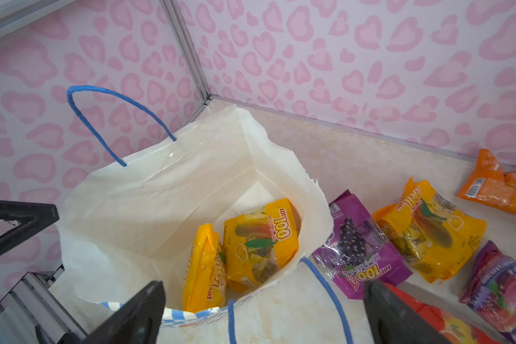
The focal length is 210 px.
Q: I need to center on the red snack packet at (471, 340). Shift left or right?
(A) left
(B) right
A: B
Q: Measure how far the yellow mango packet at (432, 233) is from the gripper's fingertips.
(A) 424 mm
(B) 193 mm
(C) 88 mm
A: A
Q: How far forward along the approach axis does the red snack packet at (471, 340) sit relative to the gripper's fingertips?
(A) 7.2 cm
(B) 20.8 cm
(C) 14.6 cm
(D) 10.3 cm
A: D
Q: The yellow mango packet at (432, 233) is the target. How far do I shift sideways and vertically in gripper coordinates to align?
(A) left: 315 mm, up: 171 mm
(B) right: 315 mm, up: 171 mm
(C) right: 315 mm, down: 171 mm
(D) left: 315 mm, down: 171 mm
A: C
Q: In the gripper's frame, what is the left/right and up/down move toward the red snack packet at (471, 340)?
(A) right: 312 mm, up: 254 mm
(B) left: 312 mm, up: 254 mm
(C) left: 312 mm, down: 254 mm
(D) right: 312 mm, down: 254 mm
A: D
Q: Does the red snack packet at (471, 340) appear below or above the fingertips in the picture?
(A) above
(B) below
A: B
